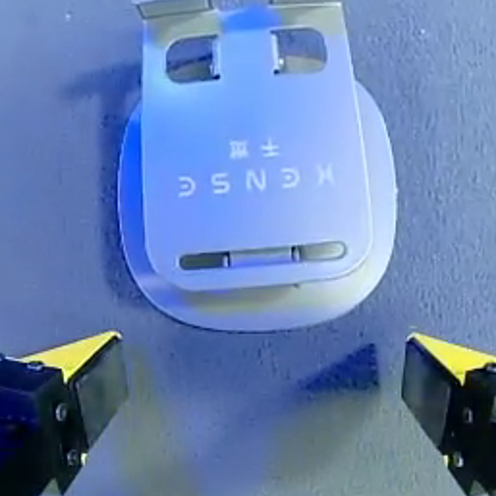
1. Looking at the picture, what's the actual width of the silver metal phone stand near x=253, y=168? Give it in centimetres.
I'd estimate 8.4 centimeters.
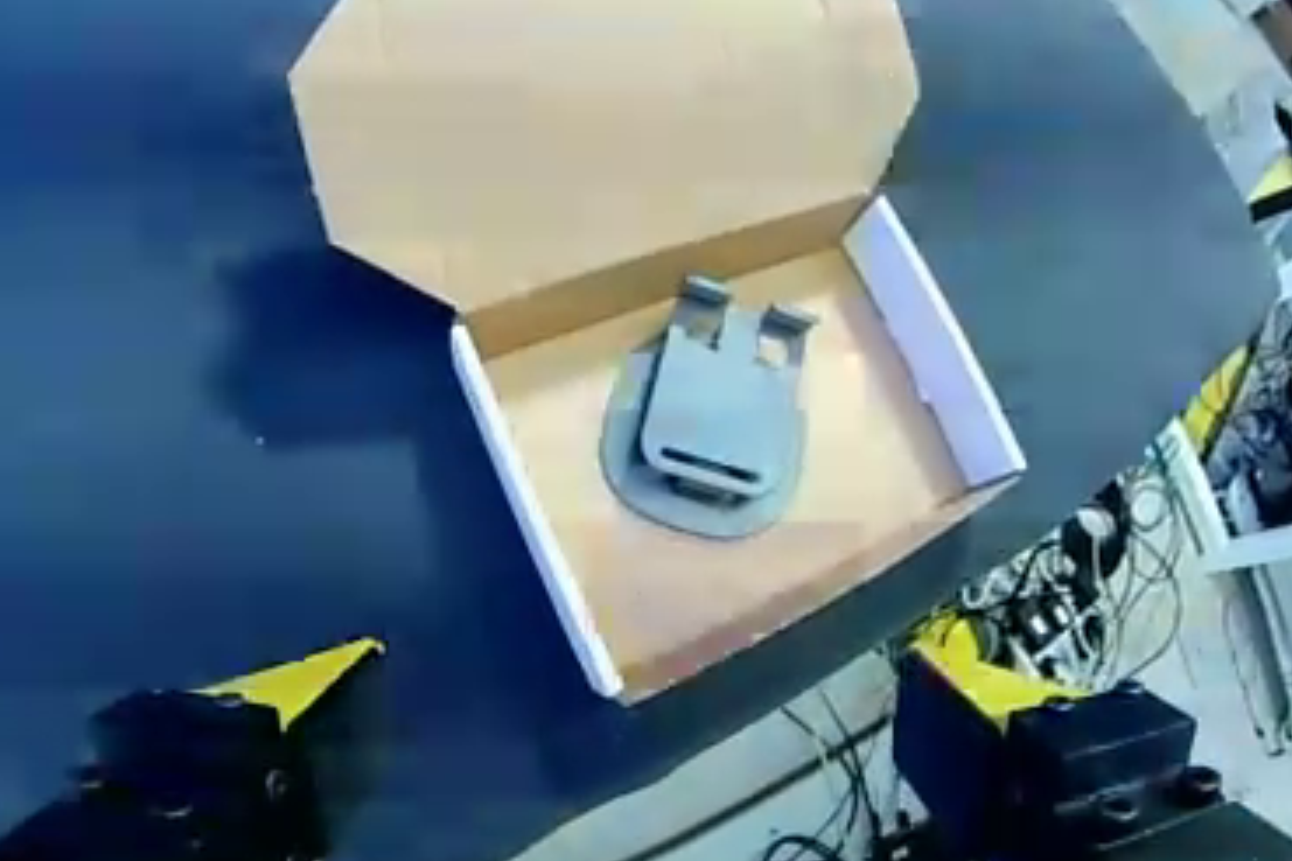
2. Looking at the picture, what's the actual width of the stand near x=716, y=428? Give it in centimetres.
I'd estimate 7.7 centimeters.
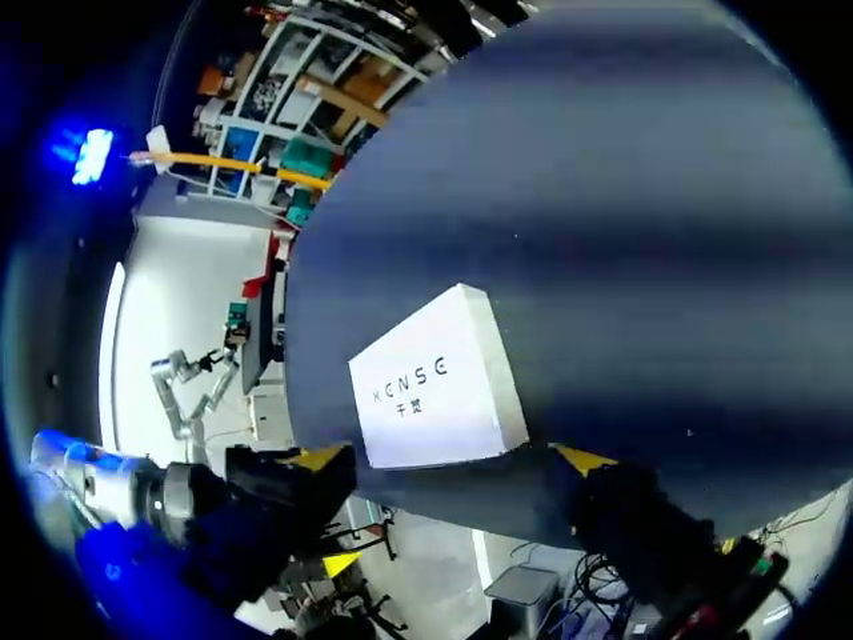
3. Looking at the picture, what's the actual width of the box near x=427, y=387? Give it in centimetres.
I'd estimate 14.8 centimeters.
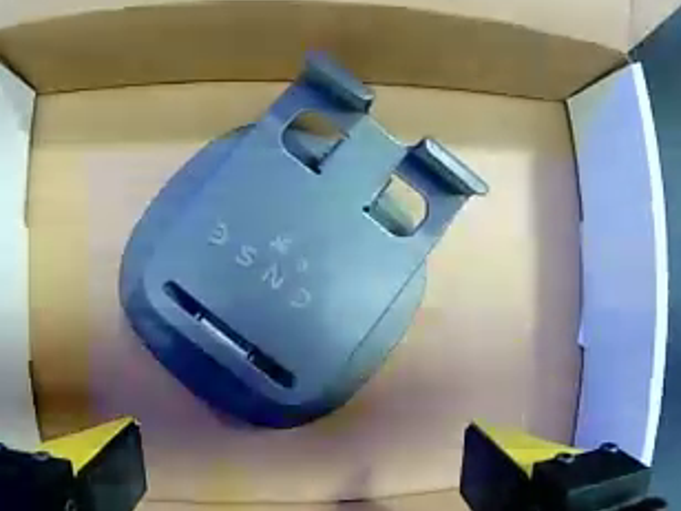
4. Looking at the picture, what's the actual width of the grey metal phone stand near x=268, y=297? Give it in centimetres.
I'd estimate 7.7 centimeters.
